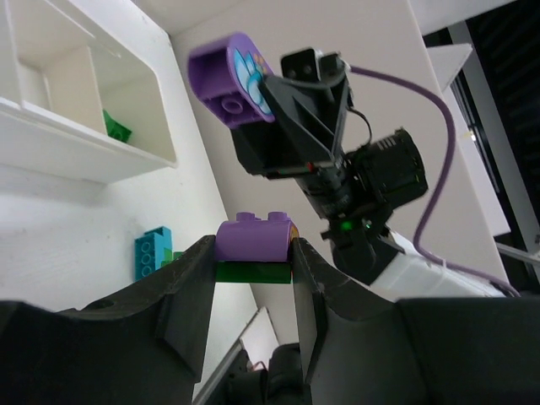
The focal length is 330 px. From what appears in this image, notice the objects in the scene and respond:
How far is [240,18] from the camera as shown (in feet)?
2.625

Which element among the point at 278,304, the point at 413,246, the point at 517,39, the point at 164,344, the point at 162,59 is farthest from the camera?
the point at 517,39

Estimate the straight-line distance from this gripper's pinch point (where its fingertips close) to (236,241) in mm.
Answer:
11

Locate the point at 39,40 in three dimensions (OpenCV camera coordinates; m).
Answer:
(-0.229, -0.165, 0.322)

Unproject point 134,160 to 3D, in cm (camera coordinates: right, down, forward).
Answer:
(-14.3, -4.9, 34.4)

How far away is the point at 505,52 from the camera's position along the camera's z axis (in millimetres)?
2846

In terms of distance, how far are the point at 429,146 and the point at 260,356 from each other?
1.904 feet

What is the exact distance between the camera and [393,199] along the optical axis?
1.127ft

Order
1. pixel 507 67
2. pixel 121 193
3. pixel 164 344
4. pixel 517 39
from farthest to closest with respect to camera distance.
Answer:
pixel 507 67, pixel 517 39, pixel 121 193, pixel 164 344

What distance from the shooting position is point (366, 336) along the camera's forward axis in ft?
0.153

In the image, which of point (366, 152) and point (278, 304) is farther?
point (278, 304)

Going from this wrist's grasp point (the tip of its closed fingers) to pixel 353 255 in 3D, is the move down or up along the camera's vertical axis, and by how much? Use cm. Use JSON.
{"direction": "down", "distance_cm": 3.6}

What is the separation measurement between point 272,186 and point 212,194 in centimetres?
14.8

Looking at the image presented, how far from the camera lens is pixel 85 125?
33.6 centimetres

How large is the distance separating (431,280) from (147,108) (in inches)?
15.94

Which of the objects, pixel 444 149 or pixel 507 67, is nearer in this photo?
pixel 444 149

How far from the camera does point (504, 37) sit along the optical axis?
2809mm

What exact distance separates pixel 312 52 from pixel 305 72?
0.068ft

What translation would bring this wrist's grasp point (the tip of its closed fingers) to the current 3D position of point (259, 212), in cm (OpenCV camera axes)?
(-2.4, -0.4, 65.8)

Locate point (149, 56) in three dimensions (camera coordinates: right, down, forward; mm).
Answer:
(-243, -299, 652)

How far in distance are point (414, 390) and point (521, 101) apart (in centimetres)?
367.7

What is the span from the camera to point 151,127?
0.412m

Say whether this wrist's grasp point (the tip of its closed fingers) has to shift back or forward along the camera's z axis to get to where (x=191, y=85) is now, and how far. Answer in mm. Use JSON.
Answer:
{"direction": "forward", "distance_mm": 53}

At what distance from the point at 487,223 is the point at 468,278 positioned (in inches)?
15.19

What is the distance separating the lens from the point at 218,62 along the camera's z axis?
0.197 m

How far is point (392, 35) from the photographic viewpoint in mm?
727
